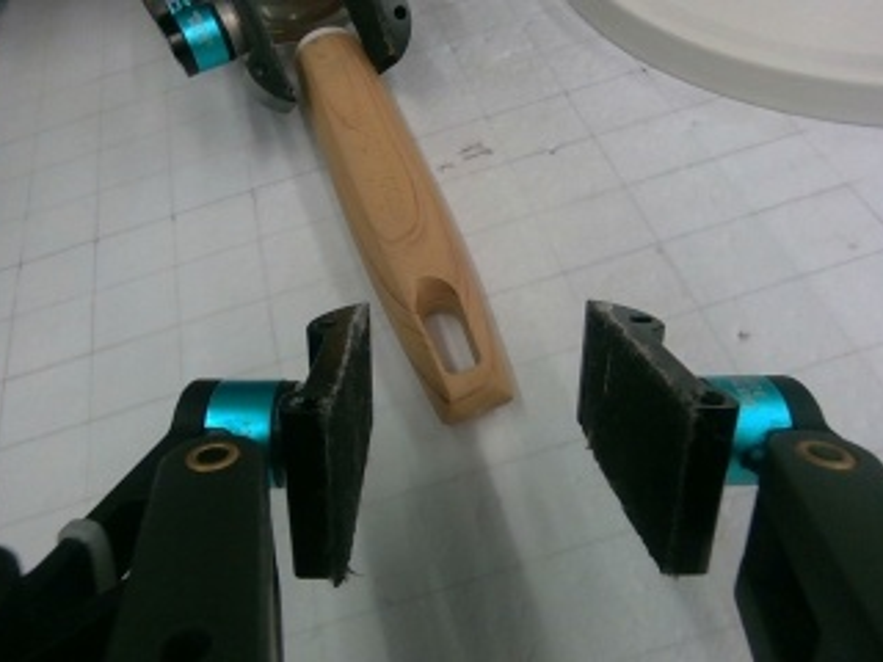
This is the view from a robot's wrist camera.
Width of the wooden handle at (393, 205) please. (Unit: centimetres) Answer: Around 2.1cm
